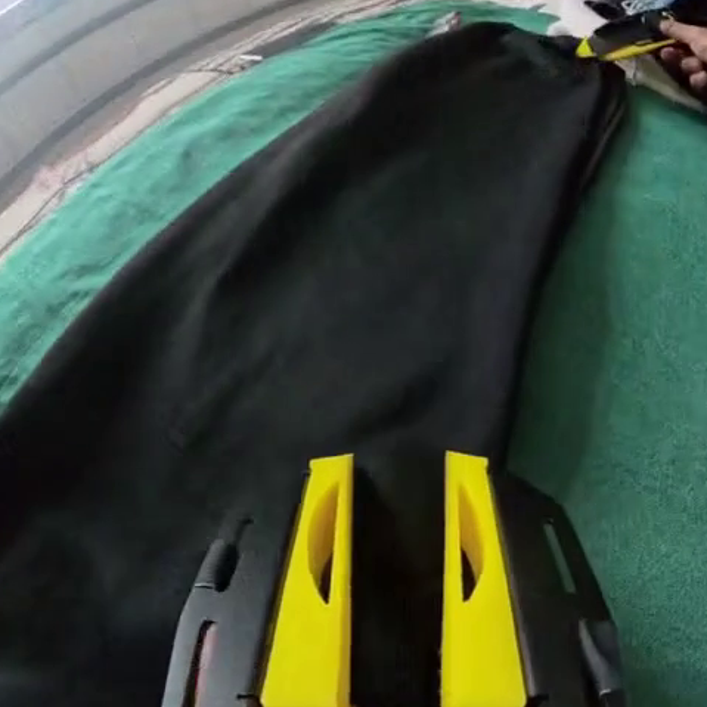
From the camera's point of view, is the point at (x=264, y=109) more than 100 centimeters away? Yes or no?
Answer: no
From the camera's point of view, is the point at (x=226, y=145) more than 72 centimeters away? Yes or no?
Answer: no
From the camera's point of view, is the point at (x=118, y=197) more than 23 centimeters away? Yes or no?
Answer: yes
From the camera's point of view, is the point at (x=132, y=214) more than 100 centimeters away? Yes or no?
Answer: no
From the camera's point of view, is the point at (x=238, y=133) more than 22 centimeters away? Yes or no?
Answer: yes
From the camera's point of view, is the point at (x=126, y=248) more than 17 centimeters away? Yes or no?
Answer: yes
